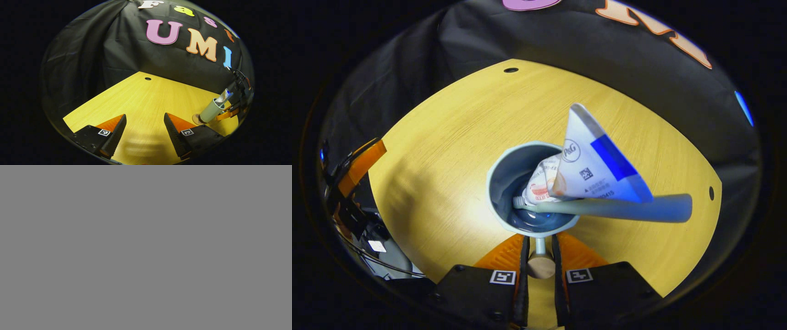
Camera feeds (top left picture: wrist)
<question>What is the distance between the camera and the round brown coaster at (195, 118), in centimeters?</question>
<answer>26.2 centimeters.</answer>
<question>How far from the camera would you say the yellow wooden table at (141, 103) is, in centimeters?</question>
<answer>33.5 centimeters.</answer>
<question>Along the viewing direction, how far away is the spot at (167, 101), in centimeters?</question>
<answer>37.8 centimeters.</answer>
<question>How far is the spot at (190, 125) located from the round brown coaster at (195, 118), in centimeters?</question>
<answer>27.8 centimeters.</answer>
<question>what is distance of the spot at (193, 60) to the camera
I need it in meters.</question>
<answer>0.515 meters.</answer>
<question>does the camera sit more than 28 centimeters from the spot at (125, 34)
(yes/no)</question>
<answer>Yes.</answer>
